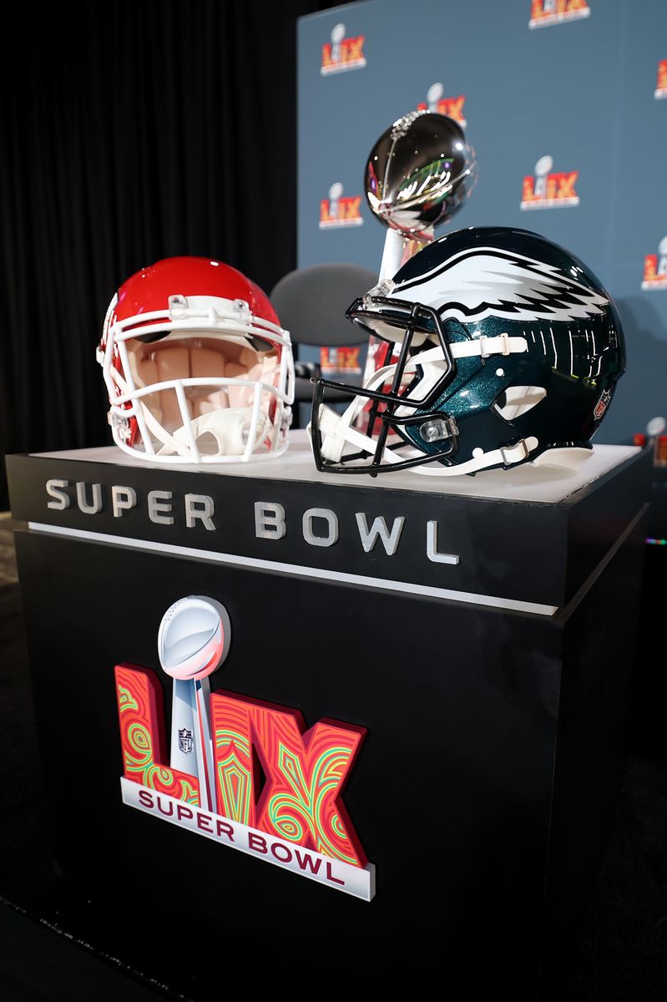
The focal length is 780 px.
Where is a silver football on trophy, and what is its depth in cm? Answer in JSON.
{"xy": [420, 172], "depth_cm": 115.2}
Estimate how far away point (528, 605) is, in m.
0.732
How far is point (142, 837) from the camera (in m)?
1.021
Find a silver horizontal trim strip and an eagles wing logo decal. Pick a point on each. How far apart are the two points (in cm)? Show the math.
Silver horizontal trim strip: pixel (300, 570), depth ≈ 84.5 cm
Eagles wing logo decal: pixel (502, 287), depth ≈ 83.6 cm
Difference across the image ≈ 37.2 cm
Depth difference = 84.5 − 83.6 = 0.9 cm
Distance = √(difference across the image² + depth difference²) = √(37.2² + 0.9²) = 37.2 cm
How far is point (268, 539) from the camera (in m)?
0.856
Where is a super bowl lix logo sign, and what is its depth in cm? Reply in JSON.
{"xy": [239, 761], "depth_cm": 88.4}
